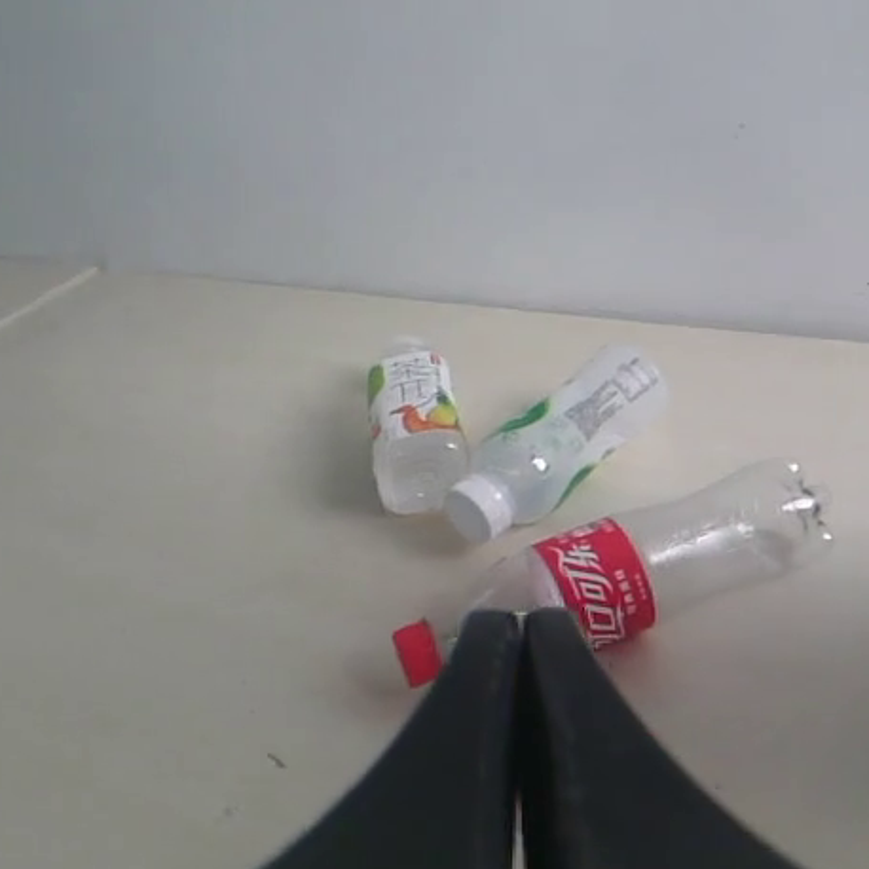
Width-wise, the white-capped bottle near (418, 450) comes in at 6 centimeters.
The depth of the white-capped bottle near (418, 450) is 59 centimeters.
